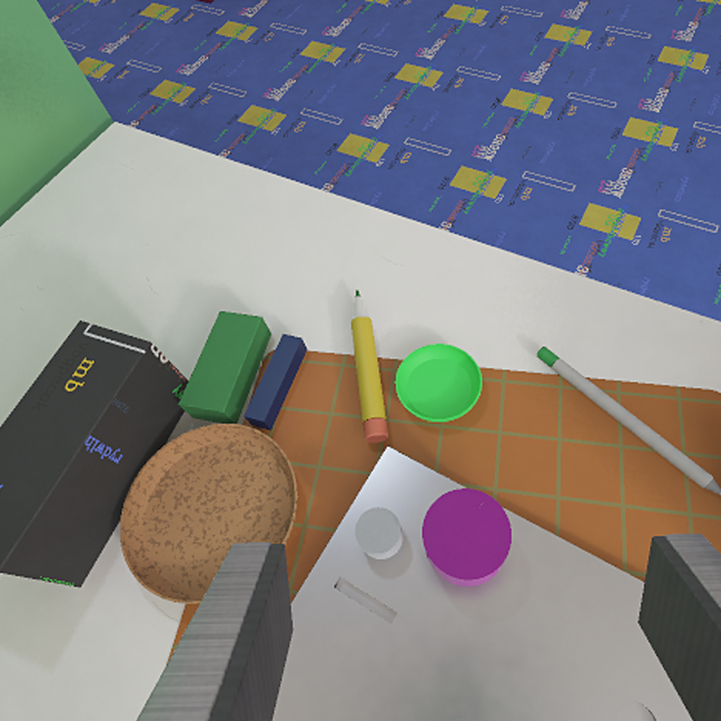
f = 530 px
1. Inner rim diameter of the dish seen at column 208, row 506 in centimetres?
9.9 centimeters
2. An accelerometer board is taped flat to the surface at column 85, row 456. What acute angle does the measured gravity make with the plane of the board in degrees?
1°
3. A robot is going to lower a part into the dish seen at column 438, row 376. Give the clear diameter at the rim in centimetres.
5.2 centimeters
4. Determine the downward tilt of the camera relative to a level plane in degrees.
59°
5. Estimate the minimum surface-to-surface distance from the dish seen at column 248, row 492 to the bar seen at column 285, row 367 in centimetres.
0.6 centimeters
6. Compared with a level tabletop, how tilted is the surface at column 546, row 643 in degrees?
0°
